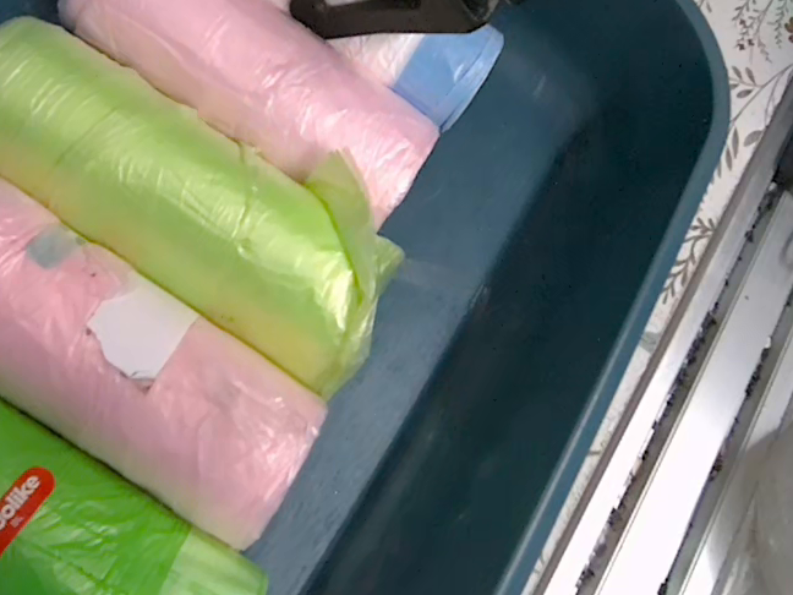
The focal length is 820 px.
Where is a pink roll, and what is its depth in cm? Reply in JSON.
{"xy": [153, 4], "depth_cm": 27.0}
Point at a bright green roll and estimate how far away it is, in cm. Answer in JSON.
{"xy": [267, 249], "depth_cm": 24.3}
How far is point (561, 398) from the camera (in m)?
0.26
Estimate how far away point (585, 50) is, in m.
0.34
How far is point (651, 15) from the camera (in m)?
0.32
